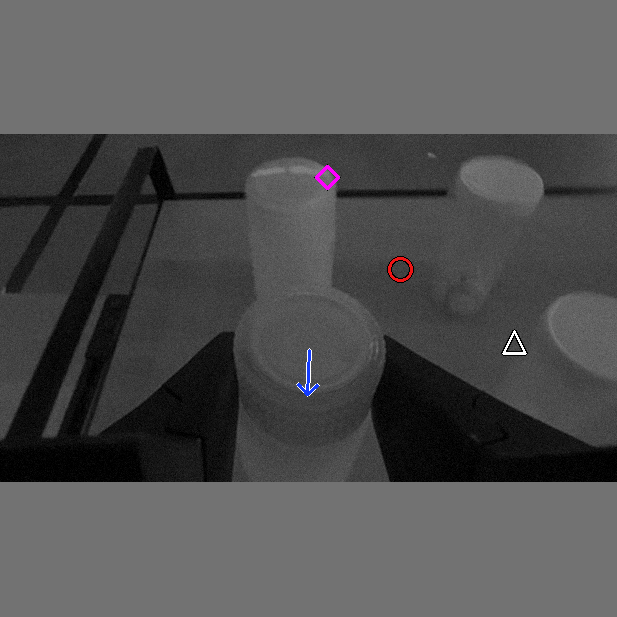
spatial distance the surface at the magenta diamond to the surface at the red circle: 7 cm.
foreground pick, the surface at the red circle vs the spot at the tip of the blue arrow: The spot at the tip of the blue arrow.
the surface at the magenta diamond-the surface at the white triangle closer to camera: The surface at the magenta diamond.
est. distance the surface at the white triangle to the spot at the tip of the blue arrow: 13 cm.
